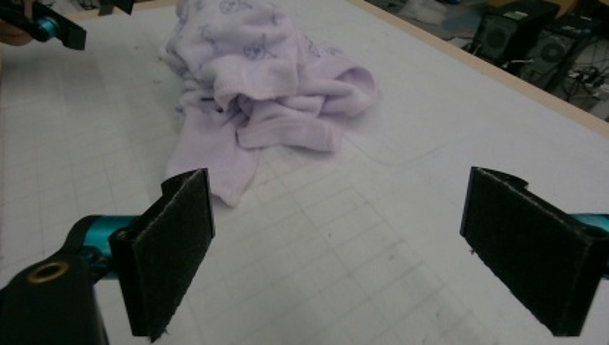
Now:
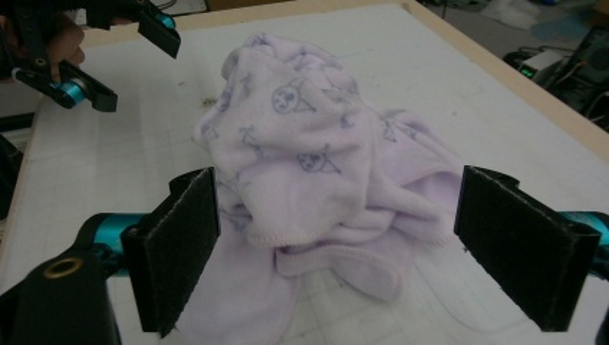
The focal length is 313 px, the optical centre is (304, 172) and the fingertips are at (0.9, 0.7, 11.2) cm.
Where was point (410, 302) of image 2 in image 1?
[342, 156]
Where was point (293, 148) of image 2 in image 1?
[240, 39]
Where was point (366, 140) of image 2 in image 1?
[292, 35]
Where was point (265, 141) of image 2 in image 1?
[218, 33]
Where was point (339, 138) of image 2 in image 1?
[272, 31]
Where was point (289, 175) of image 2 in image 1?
[239, 61]
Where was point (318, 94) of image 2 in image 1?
out of view
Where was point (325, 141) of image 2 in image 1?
[262, 31]
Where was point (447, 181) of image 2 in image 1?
[360, 80]
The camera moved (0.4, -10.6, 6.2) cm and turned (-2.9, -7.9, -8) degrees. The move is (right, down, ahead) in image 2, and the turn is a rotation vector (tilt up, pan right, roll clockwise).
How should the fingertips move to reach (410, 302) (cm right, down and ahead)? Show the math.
Match in image 1: (342, 156)
Lens distortion: small
Without the rotation = (342, 156) rotated by (2.9, 7.9, 8) degrees = (390, 148)
Parallax in y = 148 - 302 = -154 px
Pixels from centre = 148 - 172 = -24 px
Depth = (focal length × move down - pixels from centre × move ahead) / parallax = (313 × (-10.6) - (-24) × 6.2) / (-154) = (-3317.8 - (-148.8)) / (-154) = -3169 / (-154) = 20.6 cm
Right of the camera = (x - centre x) × depth / focal length = (410 - 304) × 20.6 / 313 = 7.0 cm
Down from the camera = (y - centre y) × depth / focal length = (302 - 172) × 20.6 / 313 = 8.6 cm
Offset = (right, down, depth) - fingertips = (7.0, 8.6, 20.6) - (0.9, 0.7, 11.2) = (6.1, 7.9, 9.4) cm
Between the fingers? no
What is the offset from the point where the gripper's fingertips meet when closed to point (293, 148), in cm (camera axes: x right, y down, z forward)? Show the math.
Match in image 1: (240, 39)
Lens distortion: small
Without the rotation = (240, 39) rotated by (2.9, 7.9, 8) degrees = (303, 17)
Parallax in y = 17 - 148 = -131 px
Pixels from centre = 17 - 172 = -155 px
Depth = (focal length × move down - pixels from centre × move ahead) / parallax = (313 × (-10.6) - (-155) × 6.2) / (-131) = (-3317.8 - (-961)) / (-131) = -2356.8 / (-131) = 18.0 cm
Right of the camera = (x - centre x) × depth / focal length = (293 - 304) × 18.0 / 313 = -0.6 cm
Down from the camera = (y - centre y) × depth / focal length = (148 - 172) × 18.0 / 313 = -1.4 cm
Offset = (right, down, depth) - fingertips = (-0.6, -1.4, 18.0) - (0.9, 0.7, 11.2) = (-1.5, -2.1, 6.8) cm
Between the fingers? no
